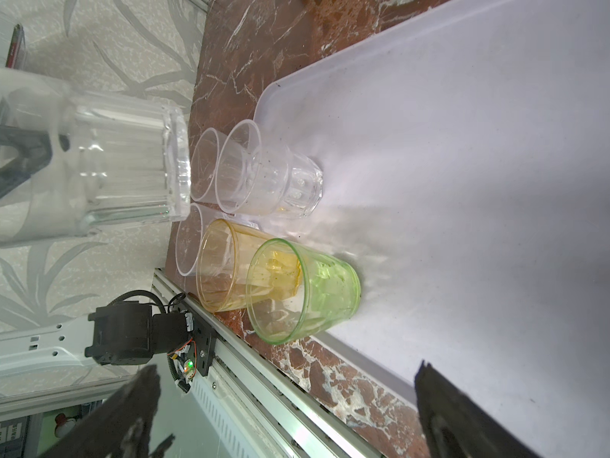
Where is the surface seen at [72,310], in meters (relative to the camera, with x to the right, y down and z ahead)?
(-0.577, 0.189, 0.589)

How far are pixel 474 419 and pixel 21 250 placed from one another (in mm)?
808

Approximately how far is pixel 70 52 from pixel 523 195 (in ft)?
2.783

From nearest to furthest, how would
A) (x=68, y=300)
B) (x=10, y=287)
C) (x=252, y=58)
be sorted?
(x=252, y=58)
(x=10, y=287)
(x=68, y=300)

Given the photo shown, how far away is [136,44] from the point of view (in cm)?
63.2

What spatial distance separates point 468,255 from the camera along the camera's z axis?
7.08 inches

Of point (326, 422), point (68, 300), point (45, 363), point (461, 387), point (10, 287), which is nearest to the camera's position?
point (461, 387)

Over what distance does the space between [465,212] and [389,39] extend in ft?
0.535

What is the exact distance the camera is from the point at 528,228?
0.162 metres

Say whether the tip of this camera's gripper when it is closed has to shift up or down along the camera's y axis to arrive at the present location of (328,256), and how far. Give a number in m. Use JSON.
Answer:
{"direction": "up", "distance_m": 0.029}

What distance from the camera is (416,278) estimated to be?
0.658 ft

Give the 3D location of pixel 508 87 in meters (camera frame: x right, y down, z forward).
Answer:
(0.130, -0.085, 0.178)

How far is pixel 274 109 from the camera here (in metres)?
0.367

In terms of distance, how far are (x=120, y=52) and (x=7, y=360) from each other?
25.86 inches

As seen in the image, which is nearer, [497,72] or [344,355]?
[497,72]

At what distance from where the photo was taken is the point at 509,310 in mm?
161

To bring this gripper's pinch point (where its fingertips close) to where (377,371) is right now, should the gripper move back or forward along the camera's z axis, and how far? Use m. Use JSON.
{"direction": "forward", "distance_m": 0.111}

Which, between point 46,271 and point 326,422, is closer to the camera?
point 326,422

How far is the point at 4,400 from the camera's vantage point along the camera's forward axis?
511mm

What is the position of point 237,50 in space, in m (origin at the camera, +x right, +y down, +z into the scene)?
(-0.134, -0.326, 0.499)

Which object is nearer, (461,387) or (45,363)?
(461,387)

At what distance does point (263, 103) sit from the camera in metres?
0.381

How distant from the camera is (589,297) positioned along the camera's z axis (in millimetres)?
142

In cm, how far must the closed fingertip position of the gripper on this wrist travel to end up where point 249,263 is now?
13.6

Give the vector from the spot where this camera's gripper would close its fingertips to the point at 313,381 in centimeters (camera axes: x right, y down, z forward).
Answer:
(1.6, 9.1, 16.5)

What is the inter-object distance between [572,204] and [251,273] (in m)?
0.208

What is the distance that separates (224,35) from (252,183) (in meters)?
0.513
